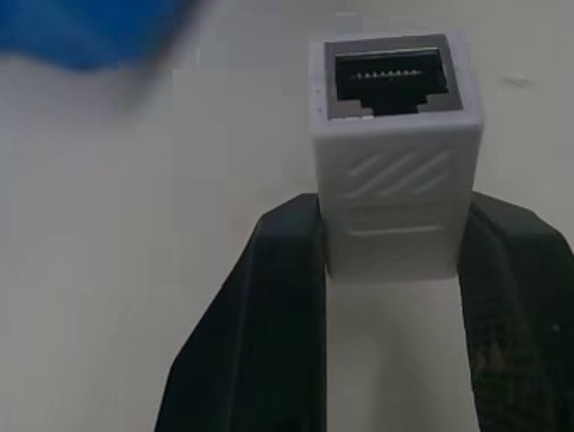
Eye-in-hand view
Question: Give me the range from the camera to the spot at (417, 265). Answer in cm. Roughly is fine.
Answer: 10 centimeters

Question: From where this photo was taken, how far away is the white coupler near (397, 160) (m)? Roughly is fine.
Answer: 0.08 meters

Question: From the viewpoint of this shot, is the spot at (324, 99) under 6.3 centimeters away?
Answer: no

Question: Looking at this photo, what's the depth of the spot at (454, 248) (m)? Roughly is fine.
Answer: 0.09 meters

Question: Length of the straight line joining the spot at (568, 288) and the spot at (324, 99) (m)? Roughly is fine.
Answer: 0.03 meters

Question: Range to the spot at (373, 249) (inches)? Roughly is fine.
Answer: 4 inches

